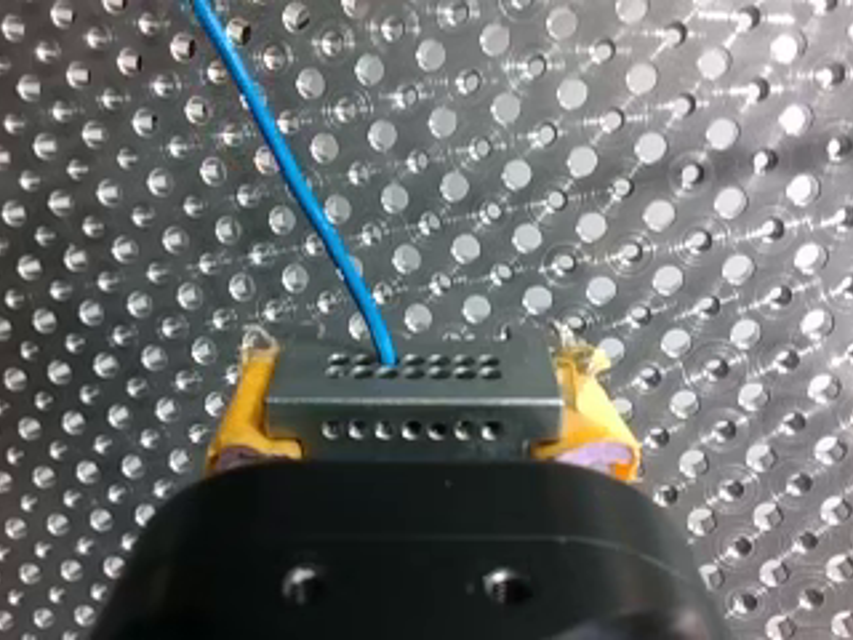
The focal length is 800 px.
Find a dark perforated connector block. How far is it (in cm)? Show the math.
Pixel: (465, 404)
Opposite edges: (267, 405), (557, 398)
Apparent size = sqrt((557 - 267)^2 + (405 - 398)^2) = 290 px
Actual size: about 4.1 cm
Depth = focal length * actual size / apparent size = 800 * 4.1 / 290 = 11.3 cm
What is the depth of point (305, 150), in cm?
26.2
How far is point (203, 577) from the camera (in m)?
0.07
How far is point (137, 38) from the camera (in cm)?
26.8
